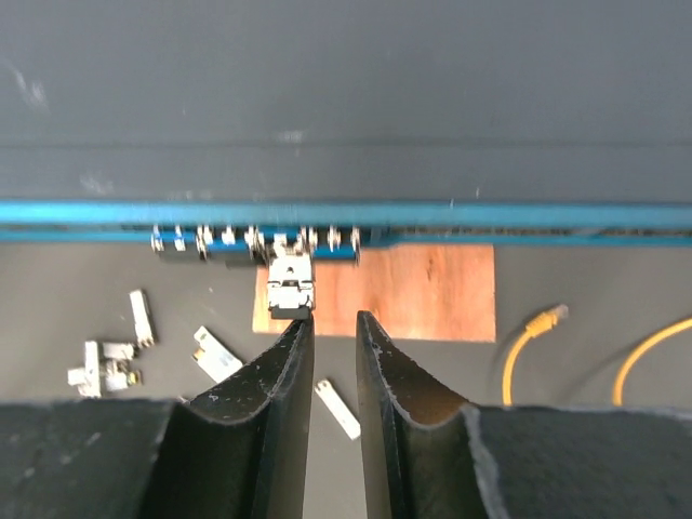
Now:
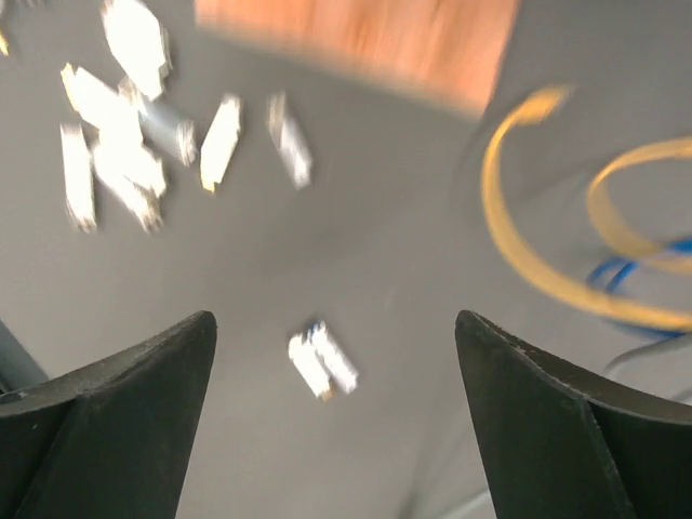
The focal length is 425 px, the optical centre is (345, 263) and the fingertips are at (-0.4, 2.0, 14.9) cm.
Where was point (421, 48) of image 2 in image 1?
[425, 314]
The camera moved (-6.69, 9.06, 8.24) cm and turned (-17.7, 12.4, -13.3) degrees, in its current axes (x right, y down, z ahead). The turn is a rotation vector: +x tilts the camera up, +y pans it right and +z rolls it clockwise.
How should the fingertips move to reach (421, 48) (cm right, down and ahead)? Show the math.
Same point in image 1: (425, 314)
Lens distortion: small
Corrected for the turn = (425, 314) rotated by (17.7, -12.4, 13.3) degrees = (334, 189)
Disparity in y = 189 - 48 = 141 px
Pixels from centre = 189 - 263 = -74 px
Depth = (focal length × move down - pixels from centre × move ahead) / disparity = (425 × 9.06 - (-74) × 8.24) / 141 = (3850.5 - (-609.76)) / 141 = 4460.26 / 141 = 31.6 cm
Right of the camera = (x - centre x) × depth / focal length = (421 - 345) × 31.6 / 425 = 5.7 cm
Down from the camera = (y - centre y) × depth / focal length = (48 - 263) × 31.6 / 425 = -16.0 cm
Offset = (right, down, depth) - fingertips = (5.7, -16.0, 31.6) - (-0.4, 2.0, 14.9) = (6.1, -18.0, 16.7) cm
Would closing now pinch that exact spot? no
